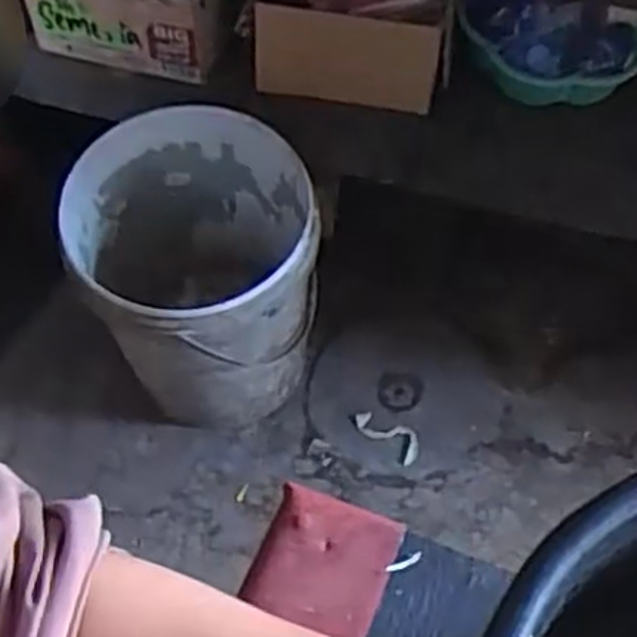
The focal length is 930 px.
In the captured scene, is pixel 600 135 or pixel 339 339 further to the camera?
pixel 339 339

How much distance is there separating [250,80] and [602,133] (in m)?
0.449

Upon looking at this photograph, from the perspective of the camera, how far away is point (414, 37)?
3.802 ft

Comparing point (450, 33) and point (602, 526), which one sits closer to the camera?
point (602, 526)

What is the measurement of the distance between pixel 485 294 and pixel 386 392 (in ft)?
0.691

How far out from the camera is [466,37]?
4.105 ft

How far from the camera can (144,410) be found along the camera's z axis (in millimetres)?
1370

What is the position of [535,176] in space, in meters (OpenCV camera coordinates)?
(0.272, -0.175, 1.195)

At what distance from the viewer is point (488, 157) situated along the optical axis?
3.948ft

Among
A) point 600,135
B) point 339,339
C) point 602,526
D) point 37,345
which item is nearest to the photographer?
point 602,526

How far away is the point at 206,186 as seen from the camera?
129.7 centimetres

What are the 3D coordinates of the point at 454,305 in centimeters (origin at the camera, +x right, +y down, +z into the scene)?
(20.6, -1.8, 142.2)

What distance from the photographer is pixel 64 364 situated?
1321 millimetres

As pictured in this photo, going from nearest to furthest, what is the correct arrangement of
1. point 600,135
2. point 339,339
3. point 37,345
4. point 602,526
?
point 602,526 → point 600,135 → point 37,345 → point 339,339

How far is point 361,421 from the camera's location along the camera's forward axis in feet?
4.504

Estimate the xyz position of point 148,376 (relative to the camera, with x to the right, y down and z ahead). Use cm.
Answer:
(-23.3, 8.0, 128.3)

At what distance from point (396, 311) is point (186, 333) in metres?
0.444

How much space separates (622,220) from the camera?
119.6 cm

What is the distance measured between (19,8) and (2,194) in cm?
25.6

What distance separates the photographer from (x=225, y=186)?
4.220 feet

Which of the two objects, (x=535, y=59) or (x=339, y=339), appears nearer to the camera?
(x=535, y=59)

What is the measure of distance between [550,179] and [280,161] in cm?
34.0

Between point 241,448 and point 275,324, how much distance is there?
0.286 metres
